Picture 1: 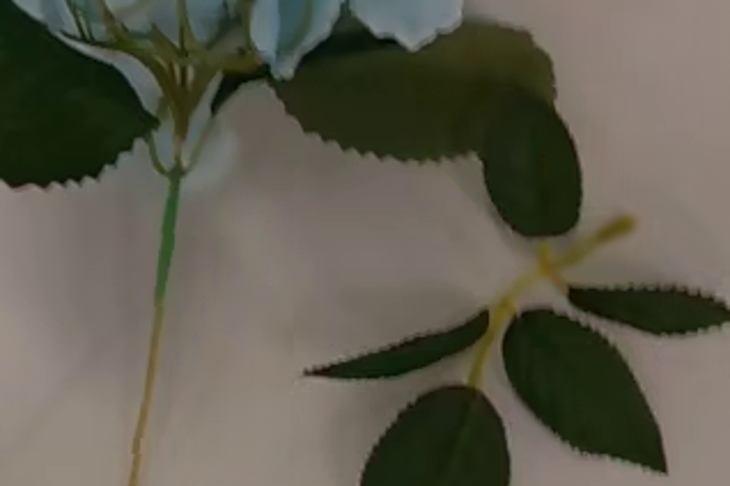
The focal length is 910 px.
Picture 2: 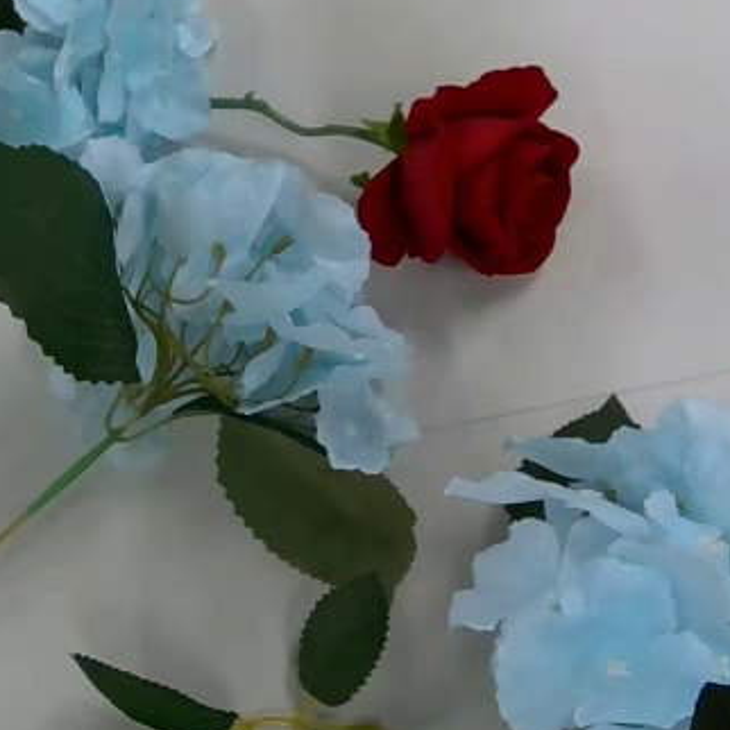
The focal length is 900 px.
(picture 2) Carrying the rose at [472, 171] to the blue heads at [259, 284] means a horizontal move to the left in the frame.
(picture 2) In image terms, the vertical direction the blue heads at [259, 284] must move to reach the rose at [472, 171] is up.
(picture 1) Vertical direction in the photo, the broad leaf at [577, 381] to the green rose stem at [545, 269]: up.
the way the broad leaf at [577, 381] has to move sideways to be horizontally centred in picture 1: left.
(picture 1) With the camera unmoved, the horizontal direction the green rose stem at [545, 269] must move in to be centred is left.
